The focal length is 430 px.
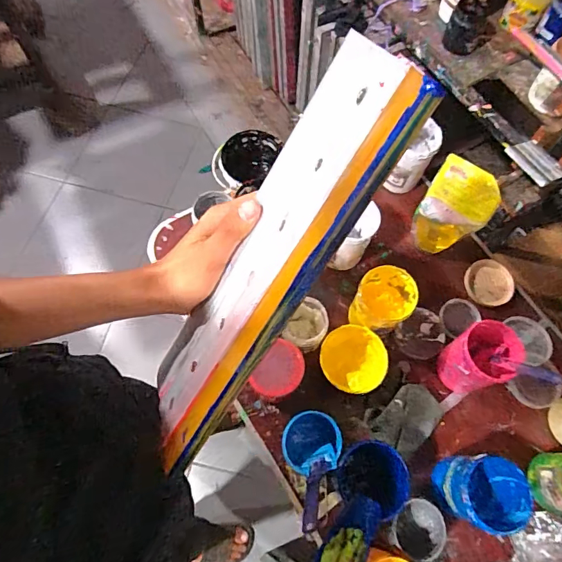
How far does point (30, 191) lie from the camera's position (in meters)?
1.71

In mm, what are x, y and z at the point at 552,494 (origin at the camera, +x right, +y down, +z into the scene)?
(421, 330, 654)

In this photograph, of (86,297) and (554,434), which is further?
(554,434)

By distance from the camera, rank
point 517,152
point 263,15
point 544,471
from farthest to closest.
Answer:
point 263,15
point 517,152
point 544,471

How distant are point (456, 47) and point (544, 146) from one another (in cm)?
34.7

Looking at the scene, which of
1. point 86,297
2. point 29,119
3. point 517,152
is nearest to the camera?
point 86,297

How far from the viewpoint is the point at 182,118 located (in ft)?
5.96

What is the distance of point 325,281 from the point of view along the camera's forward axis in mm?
843

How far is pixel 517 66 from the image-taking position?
0.92 metres

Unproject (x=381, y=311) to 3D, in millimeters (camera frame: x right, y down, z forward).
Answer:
(188, 55, 787)

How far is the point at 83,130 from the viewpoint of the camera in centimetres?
176.9

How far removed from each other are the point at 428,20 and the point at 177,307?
1.02m

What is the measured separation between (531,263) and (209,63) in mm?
1521

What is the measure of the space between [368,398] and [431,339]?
16.6 centimetres

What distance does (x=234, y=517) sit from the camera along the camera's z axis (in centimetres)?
118.7

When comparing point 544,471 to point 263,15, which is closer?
point 544,471

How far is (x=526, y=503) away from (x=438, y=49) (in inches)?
36.90

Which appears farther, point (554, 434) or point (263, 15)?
point (263, 15)

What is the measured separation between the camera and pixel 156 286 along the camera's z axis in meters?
0.36

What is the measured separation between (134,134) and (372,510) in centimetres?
168.7

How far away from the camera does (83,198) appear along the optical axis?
5.652 feet

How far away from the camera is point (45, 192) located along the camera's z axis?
1711 millimetres

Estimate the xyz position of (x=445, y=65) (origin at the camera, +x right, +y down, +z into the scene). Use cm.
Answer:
(39.0, -51.1, 95.5)
